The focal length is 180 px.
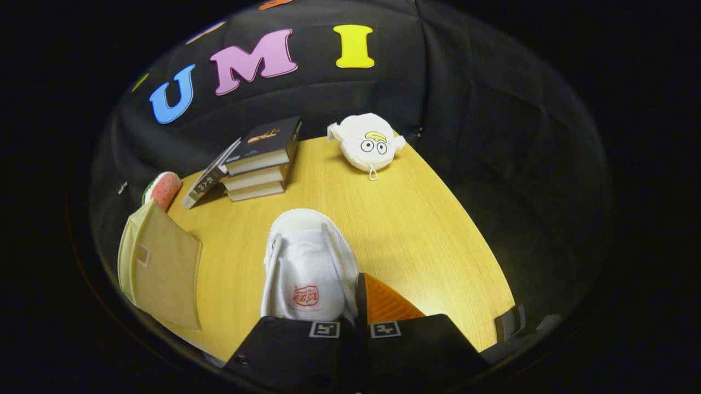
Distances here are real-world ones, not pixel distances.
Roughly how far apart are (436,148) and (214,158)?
1.08 meters

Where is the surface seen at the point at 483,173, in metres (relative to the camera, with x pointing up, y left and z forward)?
(0.145, -0.527, 0.596)

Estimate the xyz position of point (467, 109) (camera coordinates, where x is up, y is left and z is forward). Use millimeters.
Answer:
(440, -458, 526)

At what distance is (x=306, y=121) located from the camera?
660 millimetres

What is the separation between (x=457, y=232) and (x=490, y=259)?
0.09 metres

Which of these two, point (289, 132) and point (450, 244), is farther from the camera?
point (289, 132)

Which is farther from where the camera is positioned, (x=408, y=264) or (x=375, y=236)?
(x=375, y=236)

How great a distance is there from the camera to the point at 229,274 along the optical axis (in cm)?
25.9

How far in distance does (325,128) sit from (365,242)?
62.8 cm

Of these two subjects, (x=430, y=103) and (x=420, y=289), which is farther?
(x=430, y=103)

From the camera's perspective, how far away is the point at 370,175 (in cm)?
41.5

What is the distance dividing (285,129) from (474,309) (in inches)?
24.05

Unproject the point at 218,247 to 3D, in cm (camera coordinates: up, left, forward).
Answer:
(-11.2, 30.4, 30.4)

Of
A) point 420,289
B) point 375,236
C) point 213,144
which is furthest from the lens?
point 213,144

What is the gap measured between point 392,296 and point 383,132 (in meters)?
0.40

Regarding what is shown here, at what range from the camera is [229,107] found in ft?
1.60

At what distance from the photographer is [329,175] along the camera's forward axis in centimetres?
44.8

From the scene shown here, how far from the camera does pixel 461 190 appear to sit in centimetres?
76.1

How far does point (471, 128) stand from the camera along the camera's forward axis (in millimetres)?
560

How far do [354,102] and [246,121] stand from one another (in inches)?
18.34

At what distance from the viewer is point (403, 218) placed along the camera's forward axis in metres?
0.33

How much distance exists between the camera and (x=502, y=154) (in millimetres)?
463

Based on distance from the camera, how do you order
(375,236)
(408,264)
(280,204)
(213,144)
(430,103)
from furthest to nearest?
(430,103) > (213,144) > (280,204) > (375,236) > (408,264)
